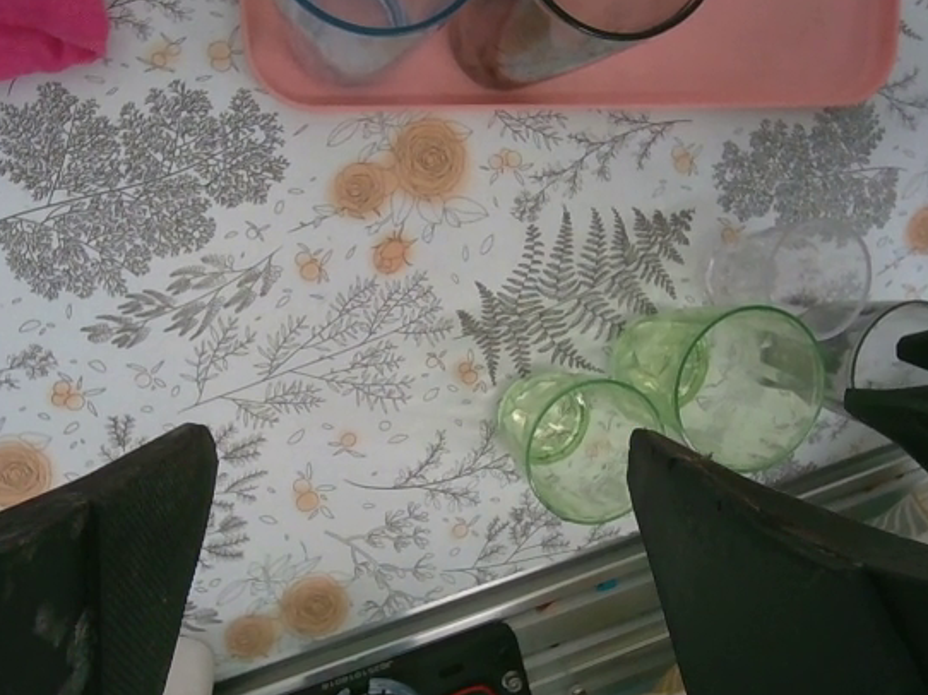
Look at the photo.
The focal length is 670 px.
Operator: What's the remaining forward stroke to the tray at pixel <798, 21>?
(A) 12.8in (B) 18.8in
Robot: (A) 12.8in
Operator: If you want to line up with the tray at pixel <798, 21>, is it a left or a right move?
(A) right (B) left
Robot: (A) right
